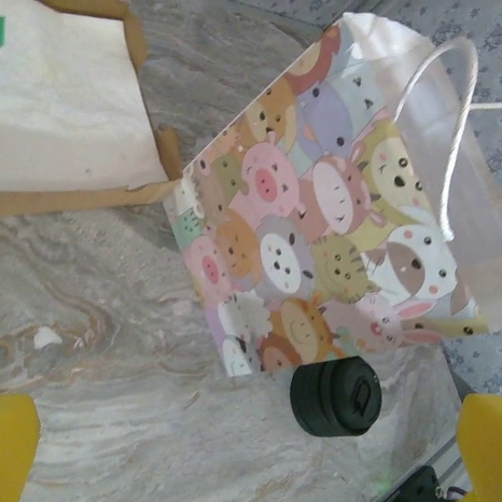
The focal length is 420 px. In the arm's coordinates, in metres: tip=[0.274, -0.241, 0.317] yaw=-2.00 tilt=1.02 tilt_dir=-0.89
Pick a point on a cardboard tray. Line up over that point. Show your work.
Cardboard tray: pixel (41, 201)
Going straight down, the gripper lands at: (15, 437)
Offset right in the image ≈ -0.022 m (as if seen from straight overhead; perspective puts the point's pixel right of the landing spot)
Offset up in the image ≈ 0.180 m
Image right, in the arm's axes = (cos(yaw), sin(yaw)) = (cos(-2.00), sin(-2.00)) = (-0.416, -0.909)
Image up, in the arm's axes = (-sin(yaw), cos(yaw)) = (0.909, -0.416)
Move = offset right × image right + offset up × image up = -0.022 × (-0.416, -0.909) + 0.180 × (0.909, -0.416) = (0.173, -0.055) m
Target = tip + move = (0.274, -0.241) + (0.173, -0.055) = (0.447, -0.296) m
Length of the move = √(0.173² + (-0.055)²) = 0.182 m
Lined up before the move (within 0.02 m)? 0.182 ≥ 0.02, so no
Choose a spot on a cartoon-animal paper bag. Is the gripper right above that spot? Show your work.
Cartoon-animal paper bag: pixel (322, 247)
Going straight down, the gripper lands at: (15, 437)
Offset right in the image ≈ 0.149 m
Offset up in the image ≈ 0.128 m
Image right, in the arm's axes = (cos(yaw), sin(yaw)) = (cos(-2.00), sin(-2.00)) = (-0.416, -0.909)
Image up, in the arm's axes = (-sin(yaw), cos(yaw)) = (0.909, -0.416)
Move = offset right × image right + offset up × image up = 0.149 × (-0.416, -0.909) + 0.128 × (0.909, -0.416) = (0.054, -0.189) m
Target = tip + move = (0.274, -0.241) + (0.054, -0.189) = (0.328, -0.430) m
Length of the move = √(0.054² + (-0.189)²) = 0.197 m
Lined up (within 0.02 m)? 0.197 ≥ 0.02, so no
